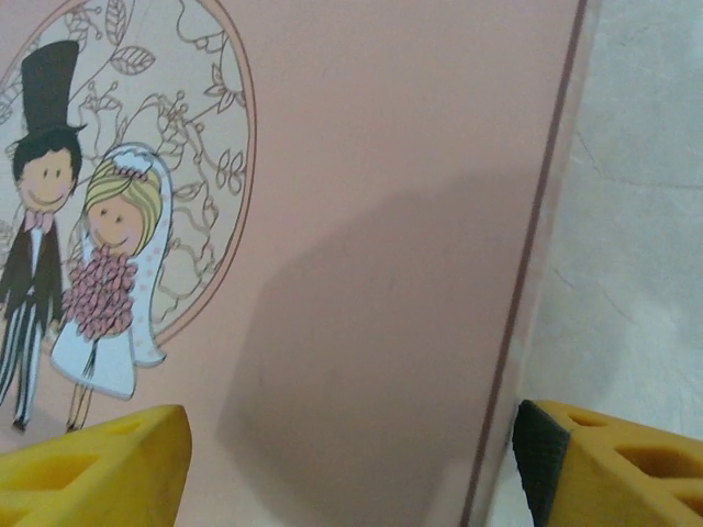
the lid at <363, 220> distance from lens:
9.6 centimeters
estimated depth of point <37, 164>:
13.9 centimeters
direct distance the lid at <363, 220>–point <328, 279>:
1.5 centimeters
camera depth of point <142, 191>:
12.1 centimeters
point-to-point distance point <193, 320>–point <213, 334>:
0.7 centimeters
depth of point <308, 457>:
9.7 centimeters
distance point <142, 191> to point <37, 164>:
4.9 centimeters
